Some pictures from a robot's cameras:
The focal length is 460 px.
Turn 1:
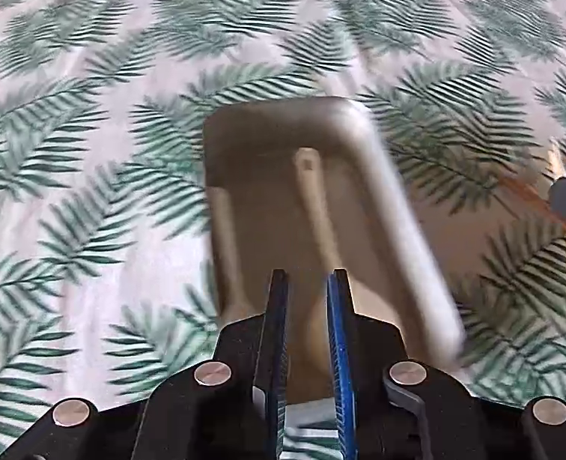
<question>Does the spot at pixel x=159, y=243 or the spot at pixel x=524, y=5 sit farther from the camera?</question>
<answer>the spot at pixel x=524, y=5</answer>
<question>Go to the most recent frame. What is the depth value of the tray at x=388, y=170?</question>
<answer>28.8 centimetres</answer>
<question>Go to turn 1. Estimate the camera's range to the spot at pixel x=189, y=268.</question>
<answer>29.8 centimetres</answer>
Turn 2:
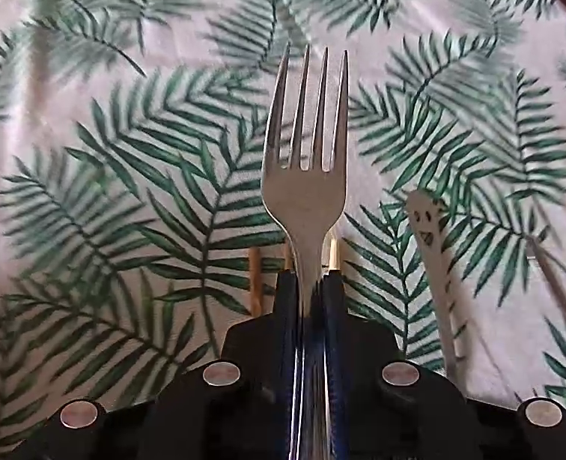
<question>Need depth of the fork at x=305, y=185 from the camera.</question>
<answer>14.7 centimetres</answer>
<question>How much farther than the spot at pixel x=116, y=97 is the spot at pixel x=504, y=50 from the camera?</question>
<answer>5.8 centimetres</answer>
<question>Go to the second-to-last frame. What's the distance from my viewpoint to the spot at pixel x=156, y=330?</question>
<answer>27.3 centimetres</answer>
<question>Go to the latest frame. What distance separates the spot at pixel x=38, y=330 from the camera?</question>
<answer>19.7 centimetres</answer>
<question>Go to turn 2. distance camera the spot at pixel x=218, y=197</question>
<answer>23.9 centimetres</answer>
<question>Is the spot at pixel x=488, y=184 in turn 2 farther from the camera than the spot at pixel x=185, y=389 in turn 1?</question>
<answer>yes</answer>
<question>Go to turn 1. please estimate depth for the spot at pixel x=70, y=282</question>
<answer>28.6 centimetres</answer>
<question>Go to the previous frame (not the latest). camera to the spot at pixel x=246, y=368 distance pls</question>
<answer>8.9 centimetres</answer>
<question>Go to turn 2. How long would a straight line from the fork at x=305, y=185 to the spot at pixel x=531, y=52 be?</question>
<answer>29.8 centimetres</answer>
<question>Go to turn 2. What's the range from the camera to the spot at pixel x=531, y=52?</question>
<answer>32.4 centimetres</answer>
